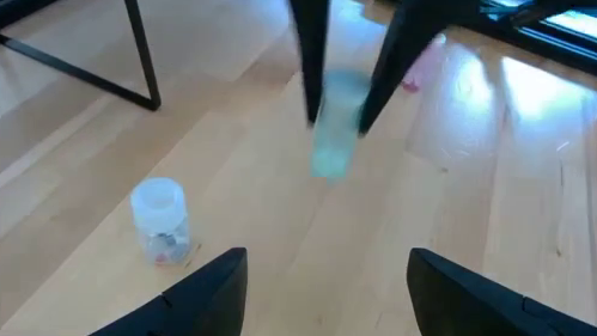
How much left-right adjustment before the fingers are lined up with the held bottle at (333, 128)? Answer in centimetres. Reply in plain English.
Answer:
To be in line with the held bottle at (333, 128), the fingertips should slide 1 cm right.
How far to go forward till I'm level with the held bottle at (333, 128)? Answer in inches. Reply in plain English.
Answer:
Projected onto the approach axis, the distance from the fingertips to the held bottle at (333, 128) comes to 4 in.
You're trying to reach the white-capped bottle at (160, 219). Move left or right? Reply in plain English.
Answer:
To center on the white-capped bottle at (160, 219), the arm must translate left.
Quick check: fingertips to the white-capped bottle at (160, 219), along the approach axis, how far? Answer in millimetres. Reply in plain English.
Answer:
The forward distance from the fingertips along the gripper's pointing direction to the white-capped bottle at (160, 219) is 121 mm.
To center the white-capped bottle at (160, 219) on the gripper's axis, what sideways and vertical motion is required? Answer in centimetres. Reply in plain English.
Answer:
In gripper coordinates, pointing the fingers straight at the white-capped bottle at (160, 219) calls for a shift of 9 cm left and 3 cm down.
